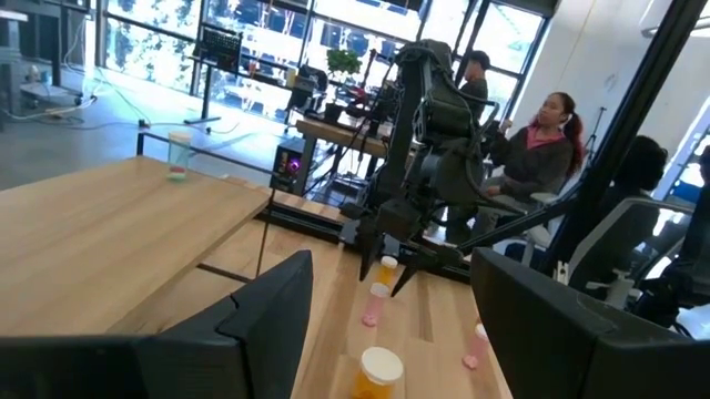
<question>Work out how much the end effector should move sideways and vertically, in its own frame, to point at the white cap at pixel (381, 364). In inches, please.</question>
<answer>Move 0.5 inches to the right and 9.2 inches down.</answer>
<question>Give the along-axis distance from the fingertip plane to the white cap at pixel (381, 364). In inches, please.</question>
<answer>Looks like 7.9 inches.</answer>
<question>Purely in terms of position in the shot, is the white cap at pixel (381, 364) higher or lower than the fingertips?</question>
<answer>In the shot, the white cap at pixel (381, 364) appears lower than the fingertips.</answer>
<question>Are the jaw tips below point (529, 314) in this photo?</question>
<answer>No.</answer>
